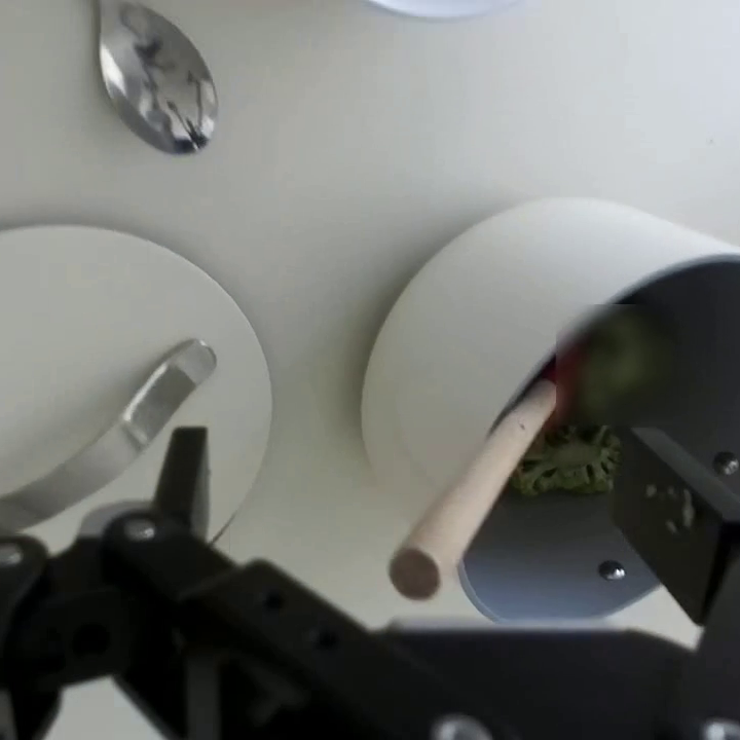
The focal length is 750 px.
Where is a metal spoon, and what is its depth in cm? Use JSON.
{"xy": [154, 68], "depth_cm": 28.3}
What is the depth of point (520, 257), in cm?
33.2
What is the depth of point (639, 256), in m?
0.304
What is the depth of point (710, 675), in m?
0.076
